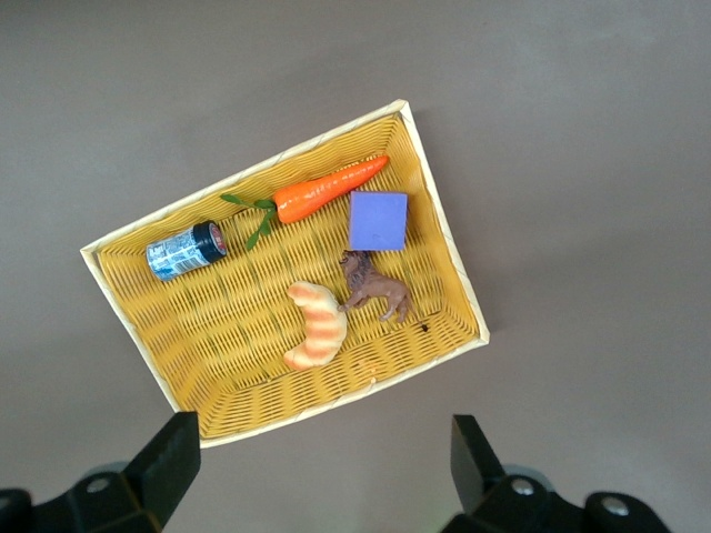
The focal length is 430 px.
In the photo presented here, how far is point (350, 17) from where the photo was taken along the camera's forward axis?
48.4cm

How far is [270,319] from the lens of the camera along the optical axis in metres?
0.55

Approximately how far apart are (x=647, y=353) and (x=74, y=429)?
78.5 centimetres

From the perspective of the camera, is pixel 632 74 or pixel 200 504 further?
pixel 200 504

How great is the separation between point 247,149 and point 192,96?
8.6cm

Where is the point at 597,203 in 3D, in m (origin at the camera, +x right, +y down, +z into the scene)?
(0.297, -0.080, 0.531)

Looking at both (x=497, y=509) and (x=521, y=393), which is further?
(x=521, y=393)

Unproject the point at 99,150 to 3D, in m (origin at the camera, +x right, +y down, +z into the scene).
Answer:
(-0.310, -0.141, 0.510)

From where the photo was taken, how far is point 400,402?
0.58 metres

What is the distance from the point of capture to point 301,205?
19.27 inches

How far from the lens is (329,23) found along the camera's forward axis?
1.592ft

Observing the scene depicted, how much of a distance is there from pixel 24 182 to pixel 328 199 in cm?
37.1

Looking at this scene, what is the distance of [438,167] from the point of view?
1.705ft

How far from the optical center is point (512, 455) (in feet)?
1.97

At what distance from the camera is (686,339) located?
56.7 centimetres

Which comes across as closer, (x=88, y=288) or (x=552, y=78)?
(x=552, y=78)

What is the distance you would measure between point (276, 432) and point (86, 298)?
305 millimetres

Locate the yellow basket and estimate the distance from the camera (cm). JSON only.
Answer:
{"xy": [133, 321], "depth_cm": 49.8}
